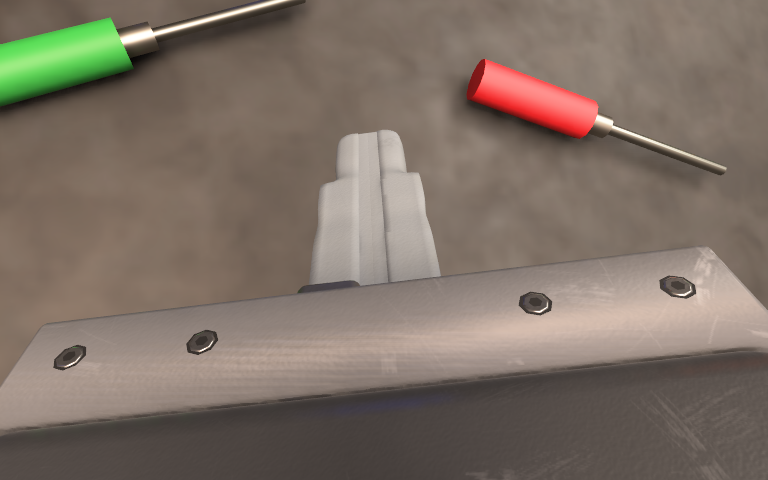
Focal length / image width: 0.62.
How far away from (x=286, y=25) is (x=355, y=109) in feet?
0.230

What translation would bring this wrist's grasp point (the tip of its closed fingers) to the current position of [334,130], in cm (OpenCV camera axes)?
(-2.7, -4.2, 14.5)

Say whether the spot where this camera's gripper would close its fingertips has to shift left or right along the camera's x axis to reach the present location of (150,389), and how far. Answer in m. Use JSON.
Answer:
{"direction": "left", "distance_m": 0.029}

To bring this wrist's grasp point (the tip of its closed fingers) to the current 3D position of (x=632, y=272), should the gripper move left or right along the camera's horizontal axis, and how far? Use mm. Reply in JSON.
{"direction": "right", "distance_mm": 42}

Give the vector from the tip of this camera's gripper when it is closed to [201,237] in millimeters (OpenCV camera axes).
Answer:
(-99, 26, 112)

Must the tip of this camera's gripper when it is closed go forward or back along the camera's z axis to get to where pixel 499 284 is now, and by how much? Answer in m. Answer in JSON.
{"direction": "back", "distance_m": 0.086}

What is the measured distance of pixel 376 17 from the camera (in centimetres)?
33.1

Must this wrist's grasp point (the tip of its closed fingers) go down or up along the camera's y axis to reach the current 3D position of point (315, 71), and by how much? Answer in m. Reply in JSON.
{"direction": "up", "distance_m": 0.081}

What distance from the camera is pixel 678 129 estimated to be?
38.1 centimetres

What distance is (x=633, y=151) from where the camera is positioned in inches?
14.36

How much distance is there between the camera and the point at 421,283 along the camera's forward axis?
0.256 feet

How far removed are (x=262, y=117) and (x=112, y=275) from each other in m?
0.123

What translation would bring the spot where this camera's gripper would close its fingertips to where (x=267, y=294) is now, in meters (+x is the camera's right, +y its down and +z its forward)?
(-0.062, 0.058, 0.115)

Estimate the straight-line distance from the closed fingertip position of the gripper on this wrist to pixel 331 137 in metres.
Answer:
0.151

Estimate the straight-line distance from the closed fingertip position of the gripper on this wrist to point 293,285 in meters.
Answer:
0.139

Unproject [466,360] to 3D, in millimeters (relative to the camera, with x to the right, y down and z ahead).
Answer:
(11, 16, 65)

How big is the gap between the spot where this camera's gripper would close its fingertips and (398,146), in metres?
0.018

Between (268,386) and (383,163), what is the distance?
0.084 meters

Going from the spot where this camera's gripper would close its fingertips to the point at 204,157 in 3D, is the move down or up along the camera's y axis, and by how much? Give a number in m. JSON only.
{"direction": "up", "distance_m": 0.021}

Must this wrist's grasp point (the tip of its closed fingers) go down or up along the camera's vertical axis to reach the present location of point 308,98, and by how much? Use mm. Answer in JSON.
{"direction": "up", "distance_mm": 63}
